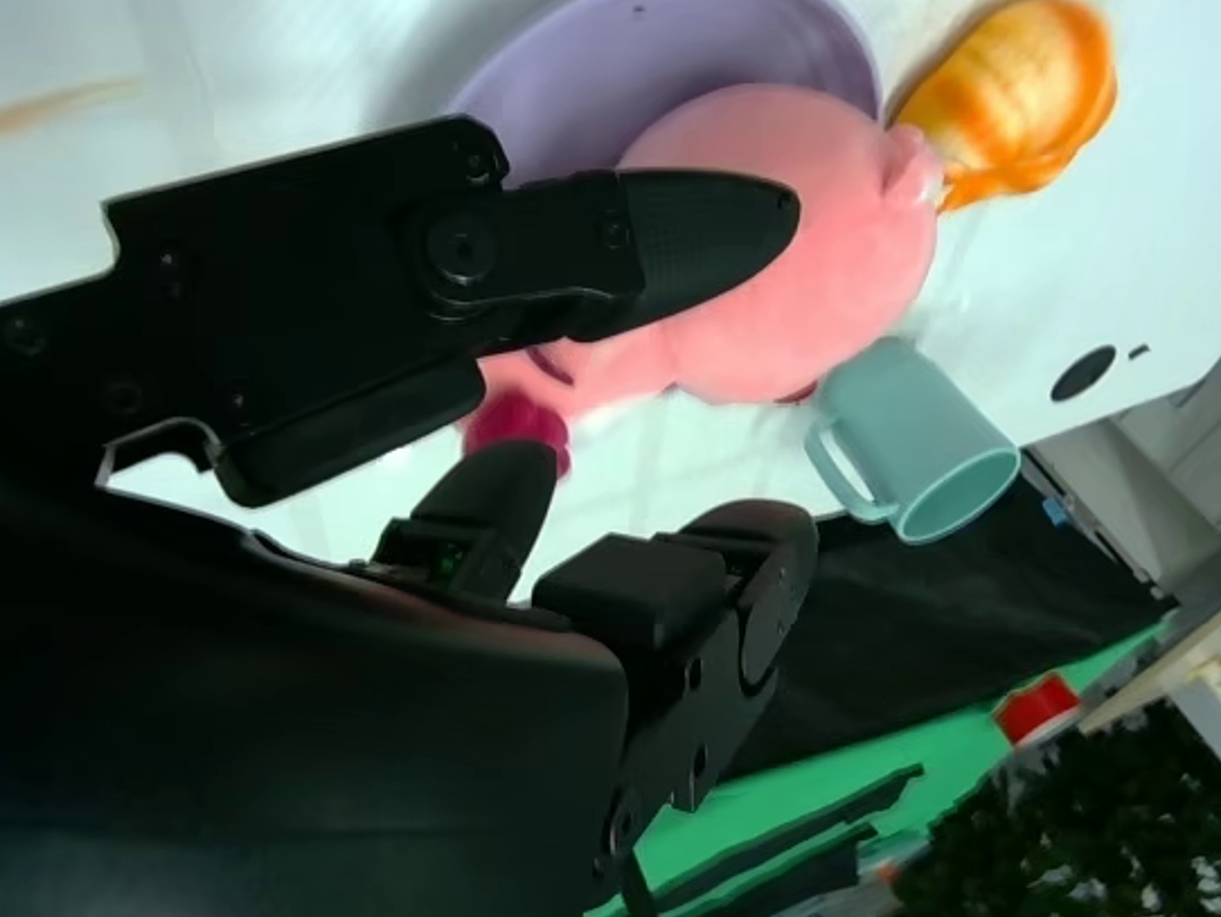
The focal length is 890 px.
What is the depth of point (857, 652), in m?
0.869
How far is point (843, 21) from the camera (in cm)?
29.8
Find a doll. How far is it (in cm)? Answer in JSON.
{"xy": [794, 287], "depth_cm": 26.8}
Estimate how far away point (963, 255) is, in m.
0.477
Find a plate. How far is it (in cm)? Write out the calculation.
Pixel: (670, 39)
Endpoints: (450, 99), (855, 23)
Apparent size = √((855 - 450)² + (99 - 23)²) = 412 px
Real size ≈ 13.9 cm
Distance = focal length × real size / apparent size = 890 × 13.9 / 412 = 30.0 cm
